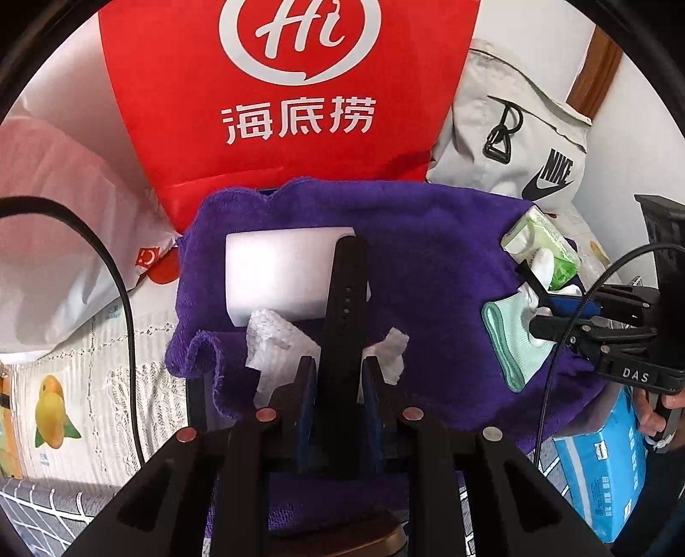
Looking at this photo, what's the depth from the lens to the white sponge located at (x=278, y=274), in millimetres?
138 millimetres.
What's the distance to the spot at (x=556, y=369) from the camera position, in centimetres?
Looks like 16 centimetres.
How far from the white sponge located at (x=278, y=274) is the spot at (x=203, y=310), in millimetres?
approx 44 millimetres
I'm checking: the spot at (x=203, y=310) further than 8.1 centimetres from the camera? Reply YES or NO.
YES.
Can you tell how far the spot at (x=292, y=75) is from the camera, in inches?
The spot at (x=292, y=75) sits about 4 inches away.
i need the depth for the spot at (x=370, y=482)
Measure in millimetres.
I'd estimate 100 millimetres.
